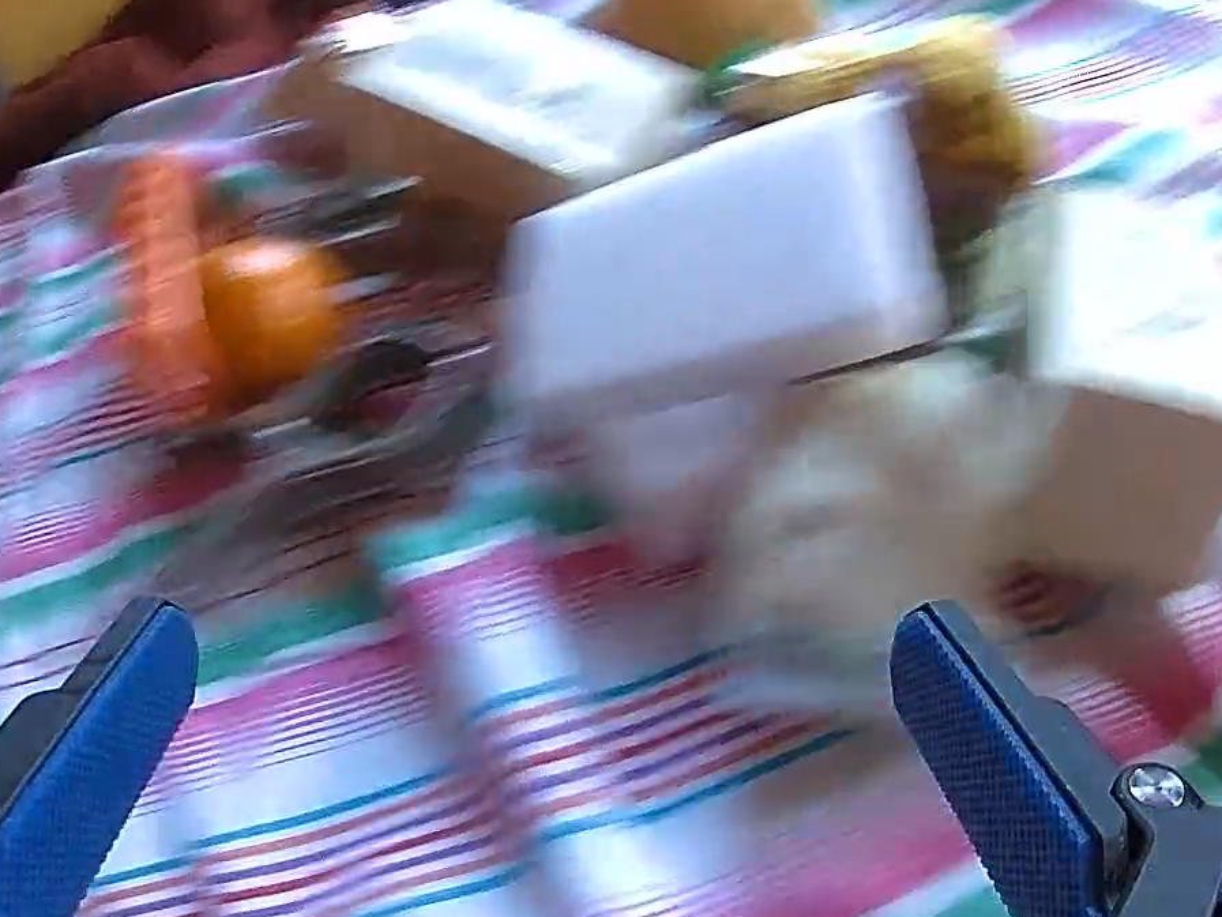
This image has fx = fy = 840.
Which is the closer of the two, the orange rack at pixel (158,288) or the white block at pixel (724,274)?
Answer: The nearer one is the white block.
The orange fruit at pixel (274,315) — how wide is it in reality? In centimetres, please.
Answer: 4.3 cm
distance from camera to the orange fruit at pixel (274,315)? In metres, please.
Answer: 0.236 m from the camera.
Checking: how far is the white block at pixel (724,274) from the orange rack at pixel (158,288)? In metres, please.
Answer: Somewhere around 0.167 m.
